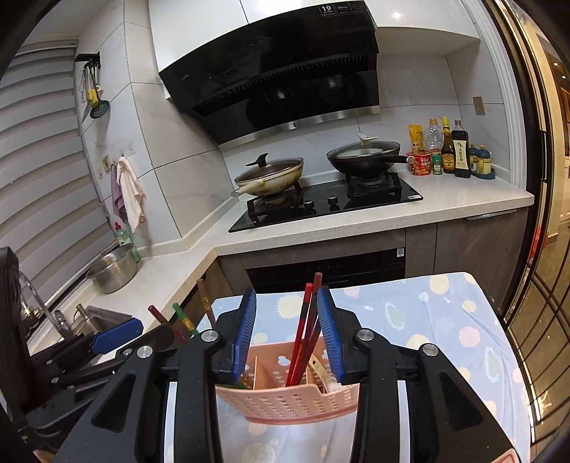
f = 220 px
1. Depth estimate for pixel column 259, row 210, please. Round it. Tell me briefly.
Close to 97 centimeters.
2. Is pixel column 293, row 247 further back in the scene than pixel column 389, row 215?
Yes
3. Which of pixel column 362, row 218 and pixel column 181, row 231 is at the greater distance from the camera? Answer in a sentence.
Pixel column 181, row 231 is farther.
